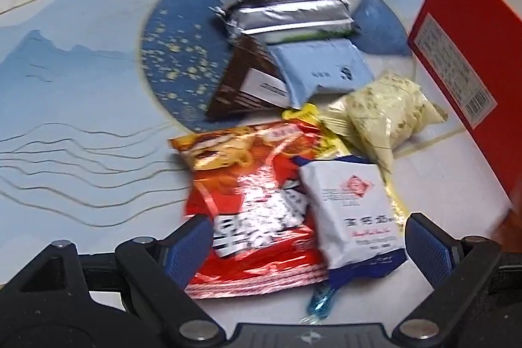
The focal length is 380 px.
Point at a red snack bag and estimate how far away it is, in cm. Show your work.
Location: (248, 188)
Endpoints: (244, 126), (261, 293)
Span in pixels = √((261 - 244)² + (293 - 126)²) = 168 px
Actual span ≈ 10.0 cm
Distance from the camera = focal length × actual span / span in pixels = 380 × 10.0 / 168 = 22.6 cm
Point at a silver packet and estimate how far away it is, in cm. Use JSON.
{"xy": [295, 16], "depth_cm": 30.8}
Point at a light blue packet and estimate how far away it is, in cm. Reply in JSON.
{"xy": [315, 67], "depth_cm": 27.8}
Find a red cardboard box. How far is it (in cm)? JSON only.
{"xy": [496, 25], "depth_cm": 23.8}
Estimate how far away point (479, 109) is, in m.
0.280
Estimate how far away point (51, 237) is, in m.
0.200
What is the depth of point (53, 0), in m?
0.308
